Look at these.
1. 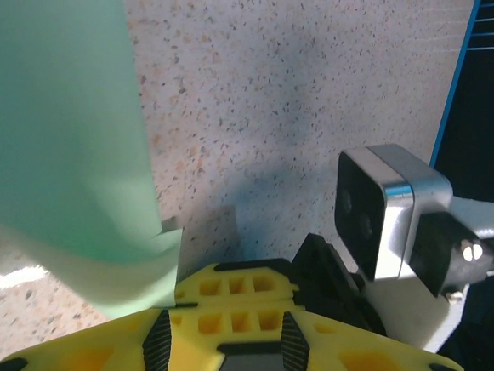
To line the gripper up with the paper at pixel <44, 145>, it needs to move 0.06 m to the left.
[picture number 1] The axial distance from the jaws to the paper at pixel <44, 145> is 0.03 m.
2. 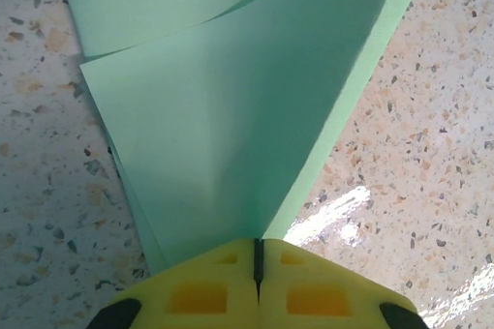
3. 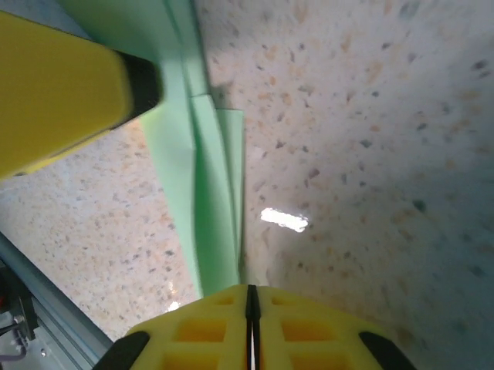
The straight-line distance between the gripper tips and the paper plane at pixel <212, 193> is 0.04 m.
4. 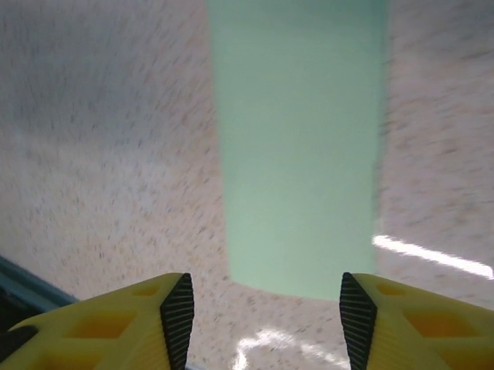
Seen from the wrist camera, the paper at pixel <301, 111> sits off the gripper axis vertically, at 0.01 m up.
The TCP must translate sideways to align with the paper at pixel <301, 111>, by 0.02 m to the right.
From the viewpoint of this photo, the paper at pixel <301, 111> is 0.19 m away.
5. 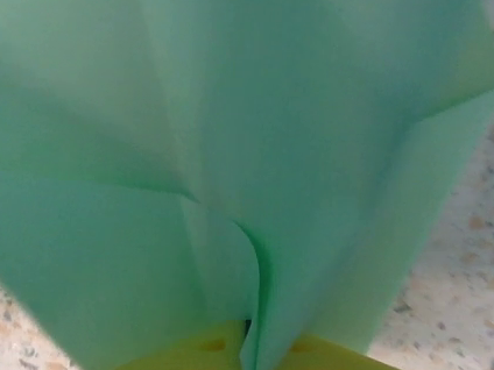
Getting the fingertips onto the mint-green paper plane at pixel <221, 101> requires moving 0.01 m to the left, 0.05 m up and 0.01 m forward.
